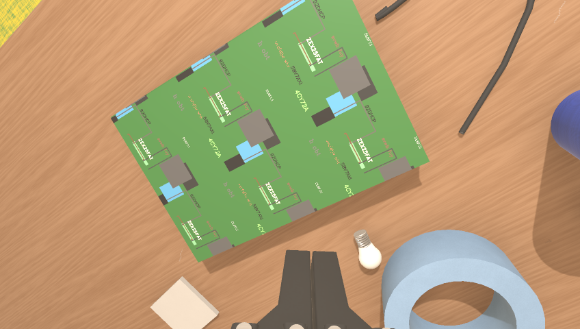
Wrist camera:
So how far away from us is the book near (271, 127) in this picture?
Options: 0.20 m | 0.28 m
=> 0.28 m
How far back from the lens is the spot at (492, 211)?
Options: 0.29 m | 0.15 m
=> 0.29 m
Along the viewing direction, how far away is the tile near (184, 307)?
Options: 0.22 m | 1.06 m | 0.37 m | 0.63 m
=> 0.37 m
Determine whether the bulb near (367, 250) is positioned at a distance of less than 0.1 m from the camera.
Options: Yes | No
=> No
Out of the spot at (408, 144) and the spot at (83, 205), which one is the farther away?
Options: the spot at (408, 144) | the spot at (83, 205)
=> the spot at (83, 205)
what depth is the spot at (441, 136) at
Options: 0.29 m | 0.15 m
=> 0.29 m
